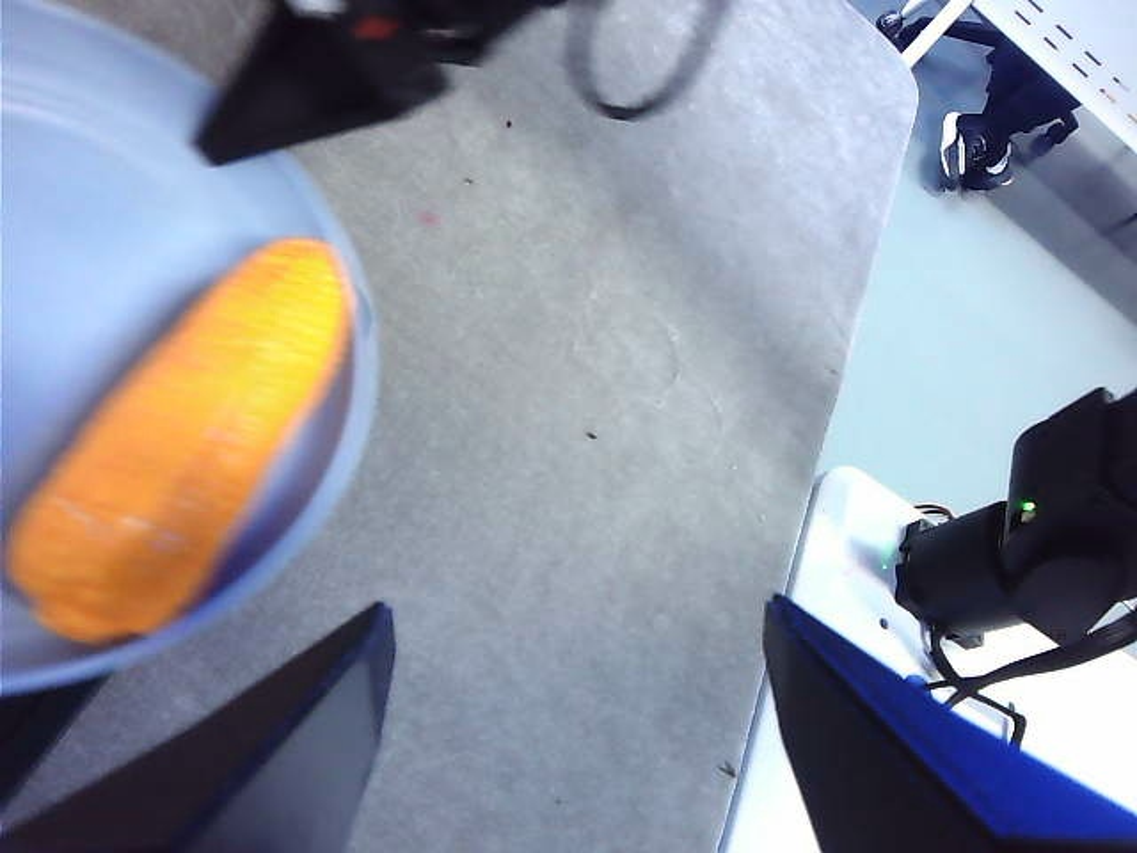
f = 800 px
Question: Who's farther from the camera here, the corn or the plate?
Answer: plate

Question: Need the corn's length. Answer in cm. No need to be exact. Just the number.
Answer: 16

